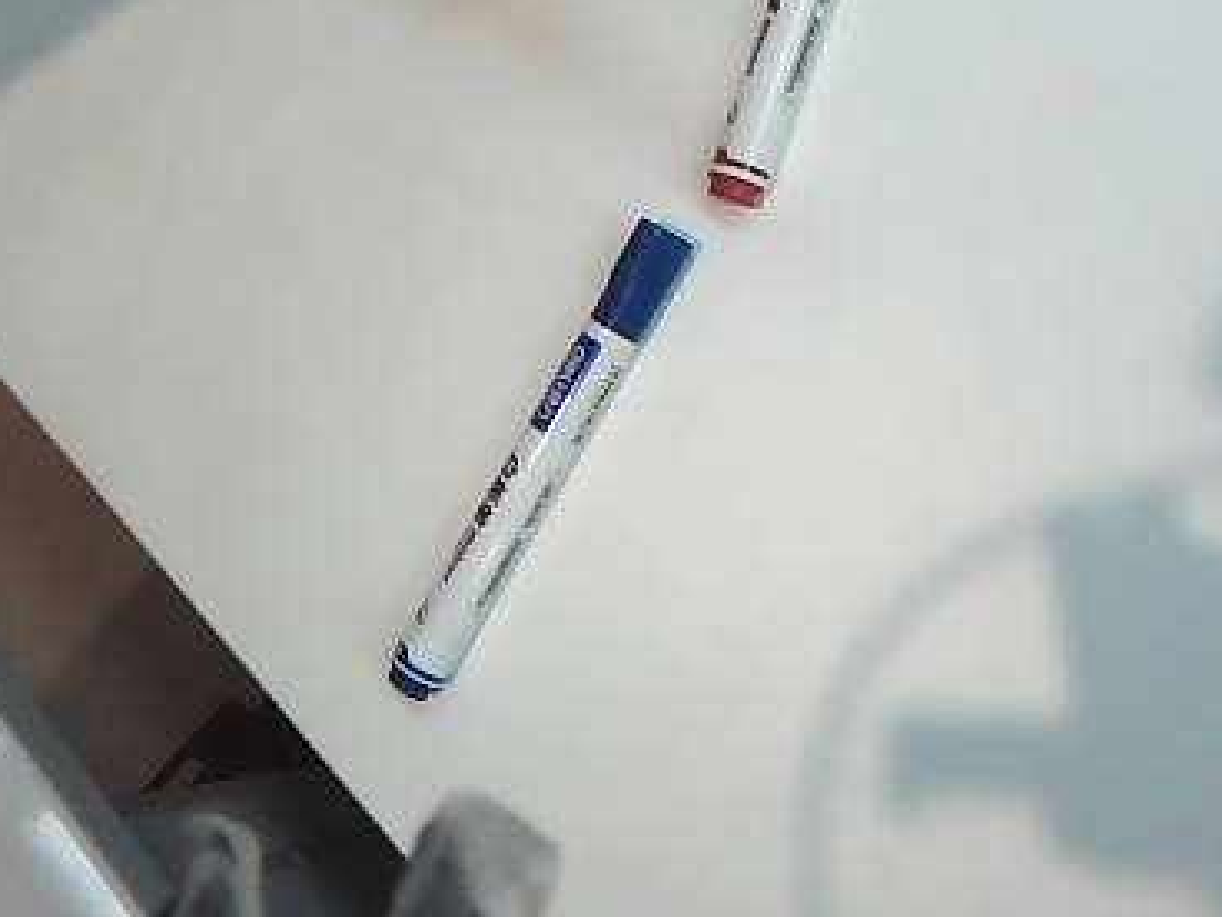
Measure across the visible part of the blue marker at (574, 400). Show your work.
Real span ≈ 14.4 cm
Opposite edges: (409, 692), (673, 227)
Span in the image = sqrt((673 - 409)^2 + (692 - 227)^2) = 535 px
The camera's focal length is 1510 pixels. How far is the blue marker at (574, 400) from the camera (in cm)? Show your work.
Distance from the camera = focal length * real span / span in the image = 1510 * 14.4 / 535 = 40.6 cm
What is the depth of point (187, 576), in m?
0.45
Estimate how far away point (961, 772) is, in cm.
36.8
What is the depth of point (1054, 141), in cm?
38.1
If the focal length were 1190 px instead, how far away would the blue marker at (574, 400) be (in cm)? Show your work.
Distance from the camera = focal length * real span / span in the image = 1190 * 14.4 / 535 = 32.0 cm
